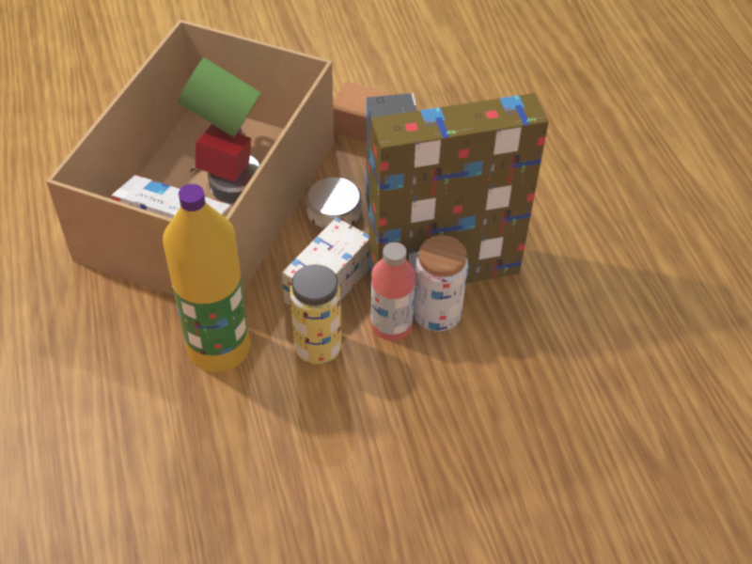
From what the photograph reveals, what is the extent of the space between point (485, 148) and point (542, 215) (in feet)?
1.09

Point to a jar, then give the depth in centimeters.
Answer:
(316, 314), 136.7 centimeters

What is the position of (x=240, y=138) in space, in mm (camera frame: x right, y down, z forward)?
(-207, -218, 1611)

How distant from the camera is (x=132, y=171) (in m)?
1.65

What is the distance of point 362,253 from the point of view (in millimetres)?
1517

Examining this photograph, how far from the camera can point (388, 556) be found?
128.9 centimetres

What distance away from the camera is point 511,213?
1.45 metres

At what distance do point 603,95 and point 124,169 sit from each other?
0.81 meters

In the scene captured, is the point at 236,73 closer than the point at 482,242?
No

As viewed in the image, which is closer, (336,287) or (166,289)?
(336,287)

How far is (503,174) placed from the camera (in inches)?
54.59

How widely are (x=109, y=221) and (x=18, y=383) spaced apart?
252 mm

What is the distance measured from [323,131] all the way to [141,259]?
366 millimetres

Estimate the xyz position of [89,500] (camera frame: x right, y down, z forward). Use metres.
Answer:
(-0.360, 0.275, 1.330)

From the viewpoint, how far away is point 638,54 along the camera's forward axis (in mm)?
1886

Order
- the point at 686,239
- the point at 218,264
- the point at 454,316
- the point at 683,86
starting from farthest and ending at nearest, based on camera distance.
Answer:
the point at 683,86 > the point at 686,239 > the point at 454,316 > the point at 218,264

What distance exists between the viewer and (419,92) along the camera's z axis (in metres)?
1.81

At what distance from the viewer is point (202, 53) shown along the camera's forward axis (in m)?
1.69
